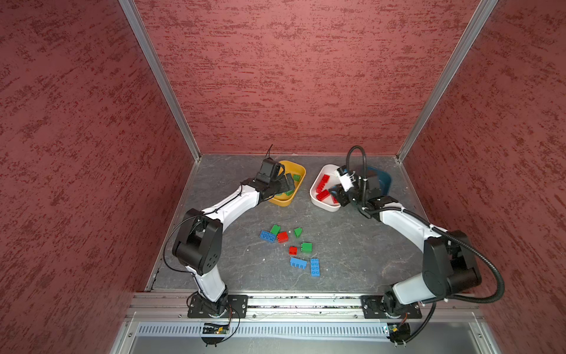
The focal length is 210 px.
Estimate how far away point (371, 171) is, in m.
0.717
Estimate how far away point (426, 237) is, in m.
0.483
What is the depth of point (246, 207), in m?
0.610
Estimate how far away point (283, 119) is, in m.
1.078
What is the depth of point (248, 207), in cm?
62.3
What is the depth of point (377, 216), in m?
0.651
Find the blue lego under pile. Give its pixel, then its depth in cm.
(269, 237), 91.0 cm
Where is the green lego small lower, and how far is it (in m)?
(298, 232), 0.916 m
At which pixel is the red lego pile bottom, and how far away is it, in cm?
(283, 237), 91.8 cm
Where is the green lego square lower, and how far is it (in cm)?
(306, 247), 87.7 cm
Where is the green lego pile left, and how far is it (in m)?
(275, 229), 0.922 m
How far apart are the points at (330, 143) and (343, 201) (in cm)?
48.3
